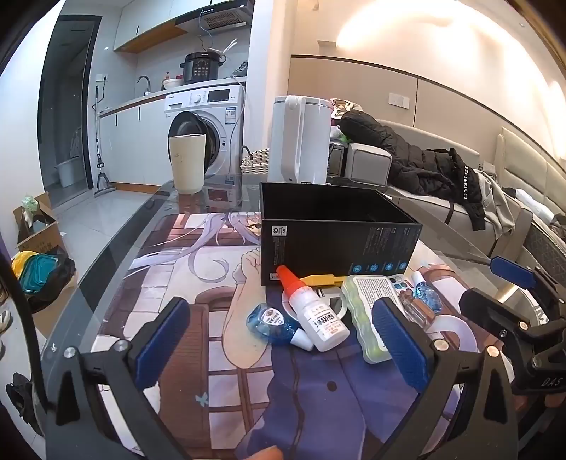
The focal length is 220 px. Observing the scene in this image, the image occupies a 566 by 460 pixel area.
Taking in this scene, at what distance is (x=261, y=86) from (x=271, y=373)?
1.323m

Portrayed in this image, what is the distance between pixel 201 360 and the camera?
0.135 meters

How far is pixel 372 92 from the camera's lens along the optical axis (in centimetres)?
128.8

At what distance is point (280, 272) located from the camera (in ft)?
0.613

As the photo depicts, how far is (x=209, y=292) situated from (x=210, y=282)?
0.016m

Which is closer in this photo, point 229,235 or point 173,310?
point 173,310

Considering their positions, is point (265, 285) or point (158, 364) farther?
point (265, 285)

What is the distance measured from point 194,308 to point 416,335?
0.177 meters

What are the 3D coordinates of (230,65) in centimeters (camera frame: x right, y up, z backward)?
(-39.3, 128.4, -124.0)

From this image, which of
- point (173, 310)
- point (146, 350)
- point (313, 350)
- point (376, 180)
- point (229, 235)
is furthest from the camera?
point (376, 180)

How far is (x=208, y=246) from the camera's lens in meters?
0.271

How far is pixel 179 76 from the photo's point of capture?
139.6 centimetres

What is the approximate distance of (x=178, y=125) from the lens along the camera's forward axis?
1163 millimetres

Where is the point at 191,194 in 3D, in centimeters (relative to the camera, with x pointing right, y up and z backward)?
(-20.0, 9.0, -44.5)

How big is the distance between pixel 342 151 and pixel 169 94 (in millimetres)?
1274

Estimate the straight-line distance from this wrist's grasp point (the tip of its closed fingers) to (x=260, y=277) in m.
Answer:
0.100

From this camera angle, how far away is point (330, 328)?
13.3 cm

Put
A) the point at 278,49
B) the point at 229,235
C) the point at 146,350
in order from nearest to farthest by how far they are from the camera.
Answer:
the point at 146,350 → the point at 229,235 → the point at 278,49

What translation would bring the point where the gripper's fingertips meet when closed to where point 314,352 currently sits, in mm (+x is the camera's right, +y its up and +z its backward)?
(26, -57, -21)

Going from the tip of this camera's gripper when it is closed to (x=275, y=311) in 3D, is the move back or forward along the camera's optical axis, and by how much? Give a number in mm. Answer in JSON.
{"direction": "forward", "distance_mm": 34}

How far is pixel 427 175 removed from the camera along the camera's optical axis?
3.051ft

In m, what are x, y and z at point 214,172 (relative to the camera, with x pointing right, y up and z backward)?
(-0.434, 0.404, -1.310)

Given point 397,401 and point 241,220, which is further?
point 241,220

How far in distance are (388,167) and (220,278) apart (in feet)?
3.015

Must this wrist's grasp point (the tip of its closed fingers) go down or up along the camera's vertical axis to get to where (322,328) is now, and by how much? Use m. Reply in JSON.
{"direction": "down", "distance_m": 0.028}

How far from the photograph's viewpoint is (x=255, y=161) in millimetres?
1170

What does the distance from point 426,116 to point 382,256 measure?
172.8cm
